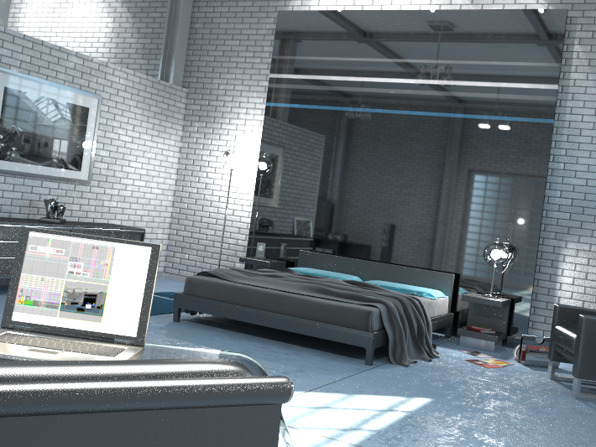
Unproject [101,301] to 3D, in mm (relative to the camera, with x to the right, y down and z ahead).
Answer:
(-515, 204, 1973)

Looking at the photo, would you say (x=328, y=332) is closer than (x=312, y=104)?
Yes

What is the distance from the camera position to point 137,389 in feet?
2.25

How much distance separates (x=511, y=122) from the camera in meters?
7.65

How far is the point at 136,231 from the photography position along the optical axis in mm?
8370

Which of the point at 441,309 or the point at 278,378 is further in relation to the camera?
the point at 441,309

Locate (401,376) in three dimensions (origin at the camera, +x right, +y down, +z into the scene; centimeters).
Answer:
(77, 114, 556)

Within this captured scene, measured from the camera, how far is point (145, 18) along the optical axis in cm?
1015

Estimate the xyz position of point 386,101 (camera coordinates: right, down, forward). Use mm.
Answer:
(996, -1368, 8306)

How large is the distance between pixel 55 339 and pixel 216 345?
396 cm

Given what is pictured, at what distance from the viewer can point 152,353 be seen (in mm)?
1987

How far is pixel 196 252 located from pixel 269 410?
8.91 metres

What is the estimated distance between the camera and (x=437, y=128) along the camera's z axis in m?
8.02

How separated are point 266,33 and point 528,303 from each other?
4.54 metres

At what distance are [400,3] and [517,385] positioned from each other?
4659 millimetres

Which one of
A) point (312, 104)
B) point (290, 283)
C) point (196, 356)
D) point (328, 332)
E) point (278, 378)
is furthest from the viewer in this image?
point (312, 104)

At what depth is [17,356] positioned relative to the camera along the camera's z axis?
170 centimetres

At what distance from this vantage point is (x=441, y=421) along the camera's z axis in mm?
4425

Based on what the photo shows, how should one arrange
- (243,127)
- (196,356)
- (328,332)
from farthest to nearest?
(243,127) → (328,332) → (196,356)

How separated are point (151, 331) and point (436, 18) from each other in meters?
4.58

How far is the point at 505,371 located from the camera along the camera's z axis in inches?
246

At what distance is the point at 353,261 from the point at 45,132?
3540mm

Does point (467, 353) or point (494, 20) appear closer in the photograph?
point (467, 353)
